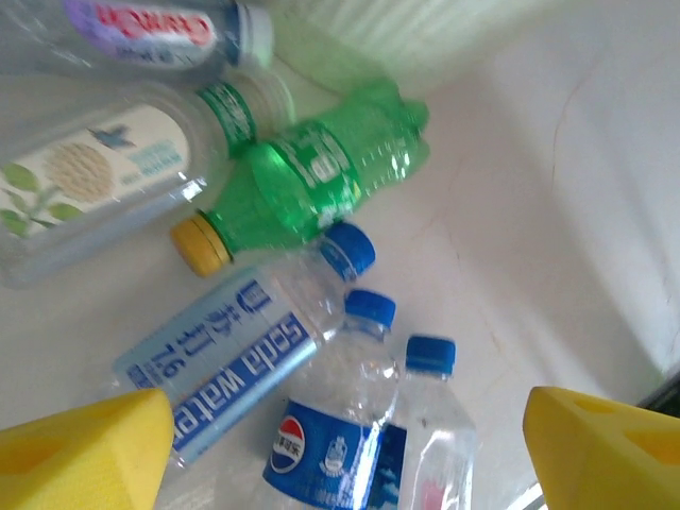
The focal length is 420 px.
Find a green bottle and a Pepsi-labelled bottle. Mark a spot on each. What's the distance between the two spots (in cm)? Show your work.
Green bottle: pixel (309, 181), depth ≈ 20.5 cm
Pepsi-labelled bottle: pixel (328, 447), depth ≈ 20.2 cm
Gap in the image plane ≈ 13.0 cm
Depth gap = 20.5 - 20.2 = 0.3 cm
Distance = √(gap in the image plane² + depth gap²) = √(13.0² + 0.3²) = 13.0 cm
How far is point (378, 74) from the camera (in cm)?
25.1
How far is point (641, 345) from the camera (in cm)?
40.0
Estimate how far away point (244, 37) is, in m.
0.219
